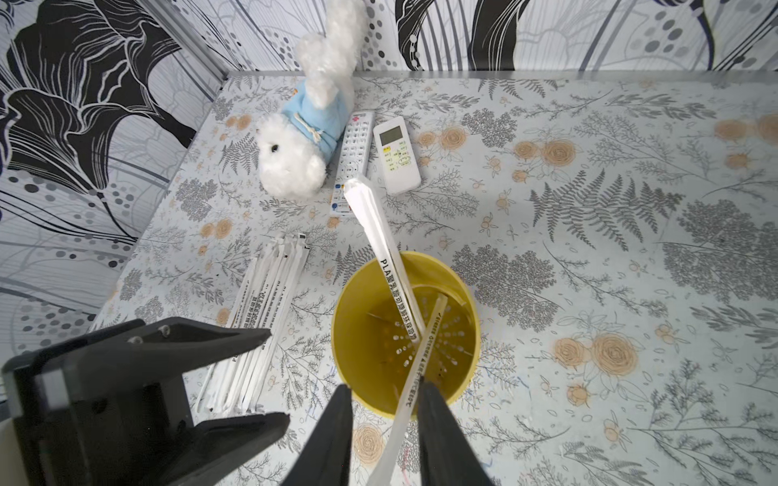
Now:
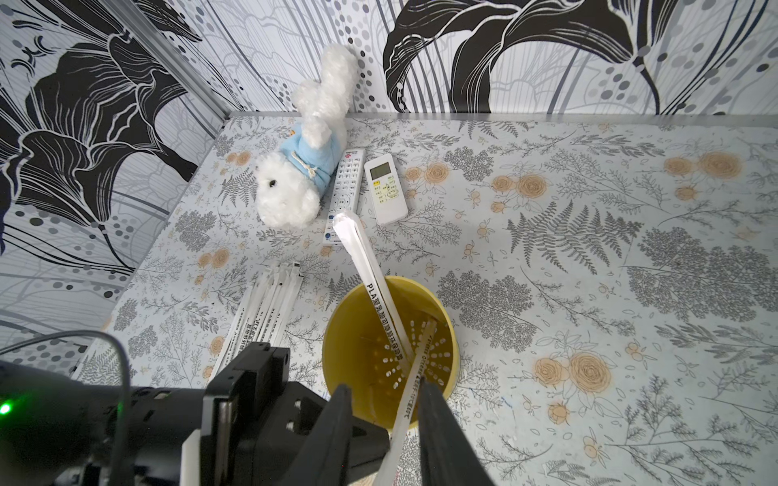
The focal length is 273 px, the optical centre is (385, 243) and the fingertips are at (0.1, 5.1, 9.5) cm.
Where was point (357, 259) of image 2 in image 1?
[370, 231]
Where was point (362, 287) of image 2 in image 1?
[375, 261]
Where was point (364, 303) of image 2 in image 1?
[376, 278]
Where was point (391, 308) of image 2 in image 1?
[405, 283]
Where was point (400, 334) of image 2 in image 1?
[413, 311]
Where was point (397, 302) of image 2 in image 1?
[410, 277]
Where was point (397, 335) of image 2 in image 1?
[410, 312]
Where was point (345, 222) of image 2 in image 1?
[357, 188]
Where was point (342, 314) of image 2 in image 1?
[352, 289]
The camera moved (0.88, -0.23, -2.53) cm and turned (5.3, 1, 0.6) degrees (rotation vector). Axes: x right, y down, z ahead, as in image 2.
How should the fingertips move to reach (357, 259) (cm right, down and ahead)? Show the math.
Match in image 1: (370, 231)
Lens distortion: small
Without the rotation = (370, 231) rotated by (-5.3, -1, -0.6) degrees = (365, 256)
Shift in x = 365 - 357 = 8 px, too small to triangulate
Estimated depth ≈ 22.7 cm
Right of the camera = (x - centre x) × depth / focal length = (357 - 385) × 22.7 / 273 = -2.3 cm
Down from the camera = (y - centre y) × depth / focal length = (259 - 243) × 22.7 / 273 = 1.3 cm
Offset = (right, down, depth) - fingertips = (-2.3, 1.3, 22.7) - (0.1, 5.1, 9.5) = (-2.4, -3.8, 13.2) cm
Between the fingers? no
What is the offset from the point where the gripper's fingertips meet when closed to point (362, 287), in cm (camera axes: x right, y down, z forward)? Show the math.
Match in image 1: (375, 261)
Lens distortion: small
Without the rotation = (375, 261) rotated by (-5.3, -1, -0.6) degrees = (370, 287)
Shift in x = 370 - 362 = 8 px, too small to triangulate
Estimated depth ≈ 25.1 cm
Right of the camera ≈ -2.1 cm
Down from the camera ≈ 3.8 cm
Offset = (right, down, depth) - fingertips = (-2.1, 3.8, 25.1) - (0.1, 5.1, 9.5) = (-2.2, -1.3, 15.6) cm
Between the fingers? no
